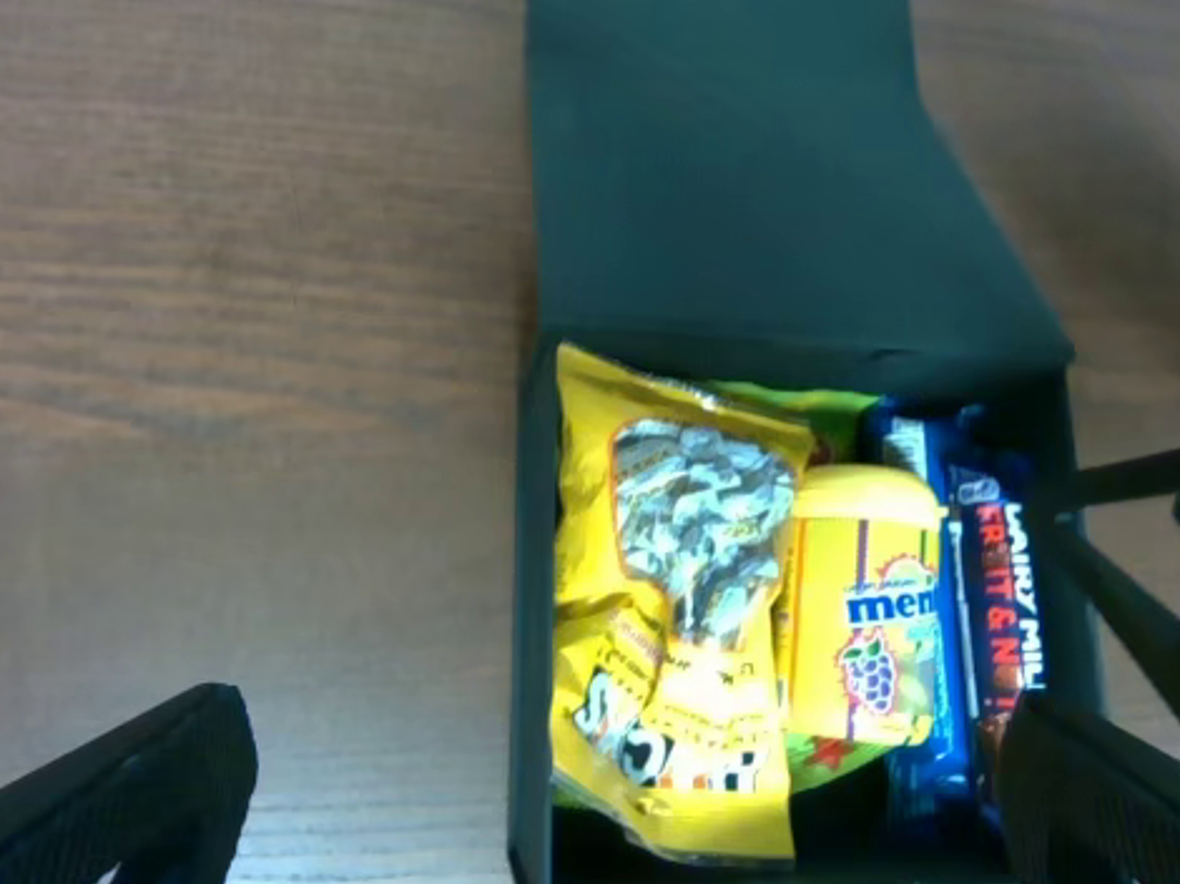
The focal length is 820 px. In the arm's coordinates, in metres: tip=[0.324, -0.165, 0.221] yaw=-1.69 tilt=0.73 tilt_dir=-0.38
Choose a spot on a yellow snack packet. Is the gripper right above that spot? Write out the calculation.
Yellow snack packet: at (859, 621)
Where the gripper would land: (483, 671)
Error right in the image ≈ 0.119 m
Error up in the image ≈ 0.018 m
Image right, in the arm's axes = (cos(yaw), sin(yaw)) = (cos(-1.69), sin(-1.69)) = (-0.119, -0.993)
Image up, in the arm's axes = (-sin(yaw), cos(yaw)) = (0.993, -0.119)
Move = error right × image right + error up × image up = 0.119 × (-0.119, -0.993) + 0.018 × (0.993, -0.119) = (0.004, -0.120) m
Target = tip + move = (0.324, -0.165) + (0.004, -0.120) = (0.328, -0.285) m
Length of the move = √(0.004² + (-0.120)²) = 0.120 m
Lined up (within 0.02 m)? 0.120 ≥ 0.02, so no
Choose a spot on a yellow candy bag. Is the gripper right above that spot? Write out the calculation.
Yellow candy bag: at (681, 463)
Where the gripper would land: (483, 671)
Error right in the image ≈ 0.056 m
Error up in the image ≈ 0.068 m
Image right, in the arm's axes = (cos(yaw), sin(yaw)) = (cos(-1.69), sin(-1.69)) = (-0.119, -0.993)
Image up, in the arm's axes = (-sin(yaw), cos(yaw)) = (0.993, -0.119)
Move = error right × image right + error up × image up = 0.056 × (-0.119, -0.993) + 0.068 × (0.993, -0.119) = (0.061, -0.064) m
Target = tip + move = (0.324, -0.165) + (0.061, -0.064) = (0.385, -0.229) m
Length of the move = √(0.061² + (-0.064)²) = 0.088 m
Lined up (within 0.02 m)? 0.088 ≥ 0.02, so no
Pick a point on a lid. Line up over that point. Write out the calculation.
Lid: at (759, 212)
Where the gripper would land: (483, 671)
Error right in the image ≈ 0.095 m
Error up in the image ≈ 0.174 m
Image right, in the arm's axes = (cos(yaw), sin(yaw)) = (cos(-1.69), sin(-1.69)) = (-0.119, -0.993)
Image up, in the arm's axes = (-sin(yaw), cos(yaw)) = (0.993, -0.119)
Move = error right × image right + error up × image up = 0.095 × (-0.119, -0.993) + 0.174 × (0.993, -0.119) = (0.161, -0.115) m
Target = tip + move = (0.324, -0.165) + (0.161, -0.115) = (0.485, -0.280) m
Length of the move = √(0.161² + (-0.115)²) = 0.198 m
Already lined up (within 0.02 m)? 0.198 ≥ 0.02, so no
